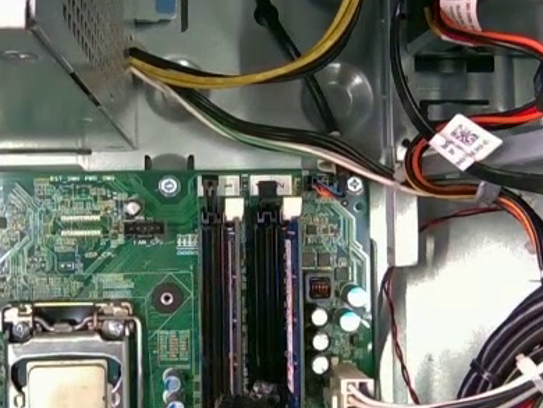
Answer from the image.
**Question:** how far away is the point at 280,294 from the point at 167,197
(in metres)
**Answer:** roughly 0.057 metres

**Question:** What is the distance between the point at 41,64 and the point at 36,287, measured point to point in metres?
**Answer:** roughly 0.138 metres

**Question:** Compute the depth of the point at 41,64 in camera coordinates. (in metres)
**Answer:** roughly 0.088 metres

